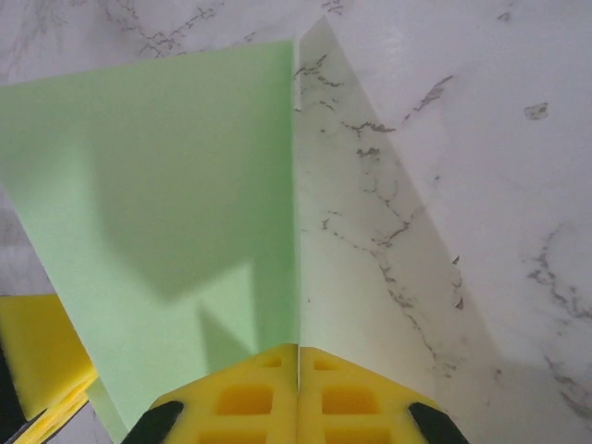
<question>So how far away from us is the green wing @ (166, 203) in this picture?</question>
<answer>Along the camera's viewing axis, the green wing @ (166, 203) is 10.7 centimetres out.</answer>
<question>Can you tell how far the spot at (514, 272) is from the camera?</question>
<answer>The estimated depth of the spot at (514, 272) from the camera is 7.8 centimetres.</answer>
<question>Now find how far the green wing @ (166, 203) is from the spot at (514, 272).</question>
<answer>Taking depth into account, the spot at (514, 272) and the green wing @ (166, 203) are 9.1 centimetres apart.</answer>
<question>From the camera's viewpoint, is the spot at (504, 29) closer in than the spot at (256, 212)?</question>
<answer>Yes.</answer>
